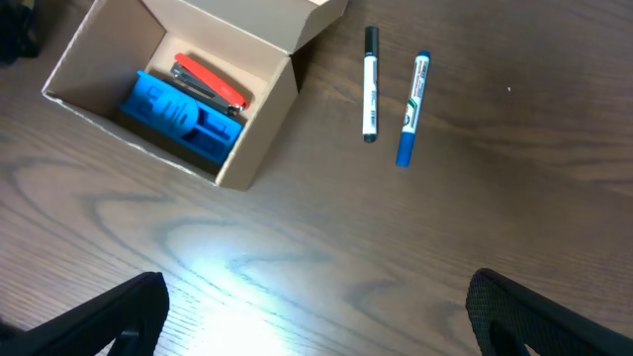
Measure how far the blue marker located at 422,59 is from the gripper's fingertips. In centimeters, please. Answer: Approximately 34.9 cm.
Measure how far the pen located at 370,113 is from the gripper's fingertips. In centimeters, please. Answer: Approximately 29.8 cm.
Measure how far the blue case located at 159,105 is from the gripper's fingertips. In centimeters, please. Answer: Approximately 33.8 cm.
Measure how far the box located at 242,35 is from the gripper's fingertips. In centimeters, please. Answer: Approximately 26.9 cm.
